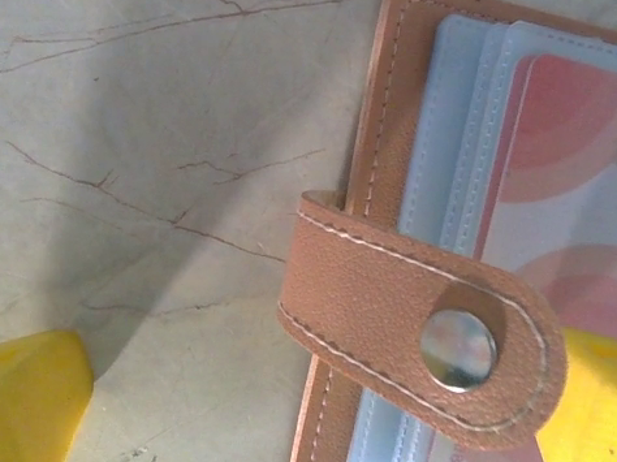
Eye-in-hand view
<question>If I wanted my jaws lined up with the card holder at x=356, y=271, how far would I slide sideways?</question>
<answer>Right: 0.8 cm.</answer>
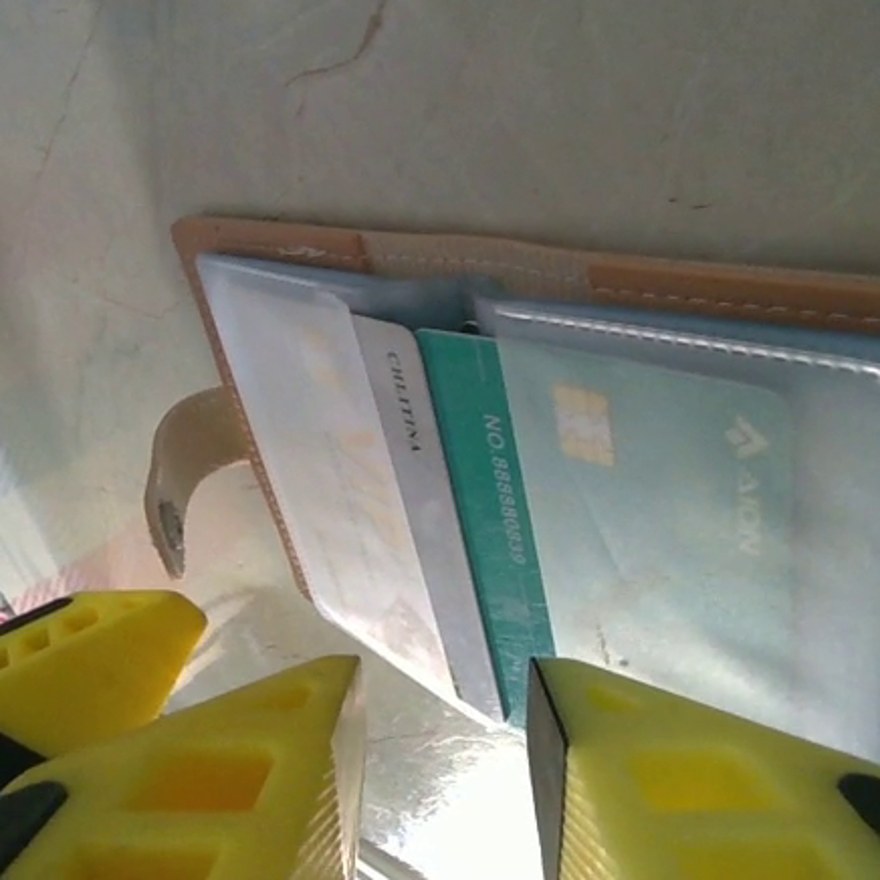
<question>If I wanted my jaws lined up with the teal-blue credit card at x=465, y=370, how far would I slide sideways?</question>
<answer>Right: 0.3 cm.</answer>
